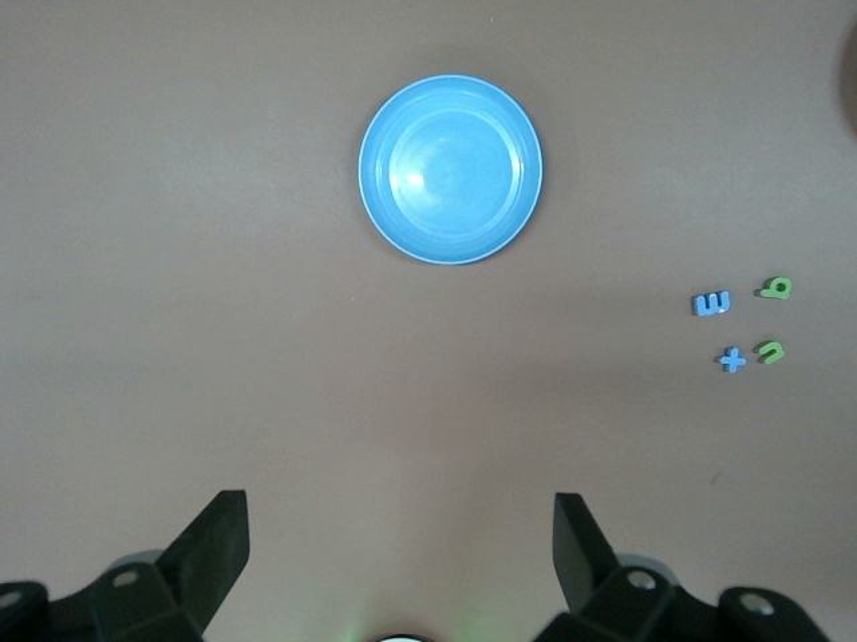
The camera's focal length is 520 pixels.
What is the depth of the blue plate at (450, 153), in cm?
54.8
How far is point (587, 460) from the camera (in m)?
0.644
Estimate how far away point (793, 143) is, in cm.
56.5
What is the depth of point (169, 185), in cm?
60.0
